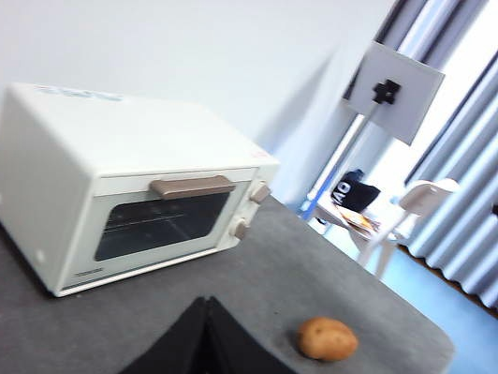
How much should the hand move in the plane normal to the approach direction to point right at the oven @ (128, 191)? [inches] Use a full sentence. It's 3.4 inches to the left and 2.3 inches down in the gripper's frame.
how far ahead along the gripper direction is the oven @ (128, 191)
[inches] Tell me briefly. Roughly 13.8 inches.
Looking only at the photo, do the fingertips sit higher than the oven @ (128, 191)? No.
